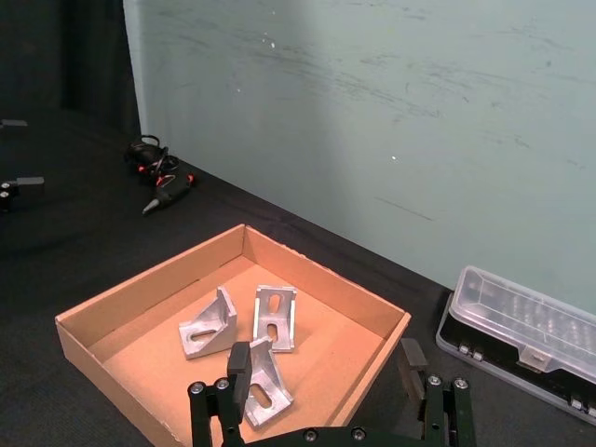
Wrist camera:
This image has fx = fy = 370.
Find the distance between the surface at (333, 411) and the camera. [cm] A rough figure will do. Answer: Around 28 cm.
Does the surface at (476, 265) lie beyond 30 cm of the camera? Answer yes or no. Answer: Yes.
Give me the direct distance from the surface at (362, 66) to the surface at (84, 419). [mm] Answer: They're about 656 mm apart.
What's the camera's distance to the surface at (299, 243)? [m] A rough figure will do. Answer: About 0.46 m.
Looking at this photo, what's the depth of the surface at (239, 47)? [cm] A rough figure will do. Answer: It's roughly 81 cm from the lens.
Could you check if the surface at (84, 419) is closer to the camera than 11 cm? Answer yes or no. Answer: No.
